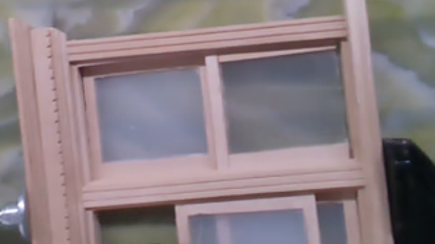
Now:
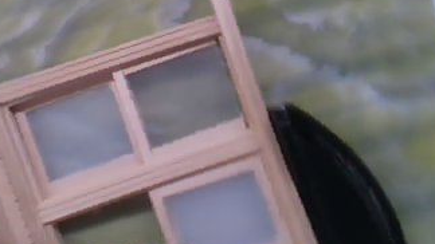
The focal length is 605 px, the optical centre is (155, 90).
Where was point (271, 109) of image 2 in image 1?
[388, 142]
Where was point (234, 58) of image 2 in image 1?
[357, 70]
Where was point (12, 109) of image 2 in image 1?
[82, 71]
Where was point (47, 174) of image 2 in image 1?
[102, 153]
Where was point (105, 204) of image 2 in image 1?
[160, 203]
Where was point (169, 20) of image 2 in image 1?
[282, 12]
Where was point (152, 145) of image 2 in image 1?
[232, 150]
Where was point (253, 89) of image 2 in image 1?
[371, 112]
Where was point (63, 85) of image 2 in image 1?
[146, 56]
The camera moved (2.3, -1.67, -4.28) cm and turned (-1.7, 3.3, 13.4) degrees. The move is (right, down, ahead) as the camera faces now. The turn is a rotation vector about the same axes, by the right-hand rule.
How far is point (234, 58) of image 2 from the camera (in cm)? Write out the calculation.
In image 1: (357, 70)
Lens distortion: small
Without the rotation = (357, 70) rotated by (1.7, -3.3, -13.4) degrees = (308, 11)
Parallax in x = 308 − 234 = 74 px
Pixels from centre = 308 − 155 = 153 px
Depth = (focal length × move right − pixels from centre × move ahead) / parallax = (605 × 2.3 − 153 × (-4.28)) / 74 = (1391.5 − (-654.84)) / 74 = 2046.34 / 74 = 27.7 cm
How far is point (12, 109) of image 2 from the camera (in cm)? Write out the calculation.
In image 1: (82, 71)
Lens distortion: small
Without the rotation = (82, 71) rotated by (1.7, -3.3, -13.4) degrees = (42, 75)
Parallax in y = 75 − 109 = -34 px
Pixels from centre = 75 − 90 = -15 px
Depth = (focal length × move down − pixels from centre × move ahead) / parallax = (605 × (-1.67) − (-15) × (-4.28)) / (-34) = (-1010.35 − 64.2) / (-34) = -1074.55 / (-34) = 31.6 cm
